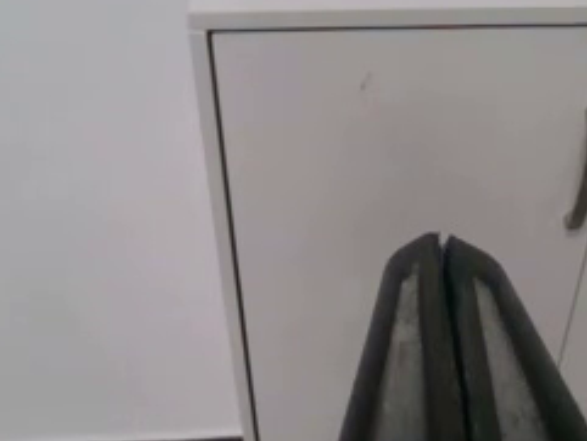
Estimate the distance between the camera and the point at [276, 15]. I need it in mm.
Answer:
459 mm
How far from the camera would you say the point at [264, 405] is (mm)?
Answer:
644 mm
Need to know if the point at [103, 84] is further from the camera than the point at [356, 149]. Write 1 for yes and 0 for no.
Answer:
1
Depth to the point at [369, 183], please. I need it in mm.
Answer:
527 mm
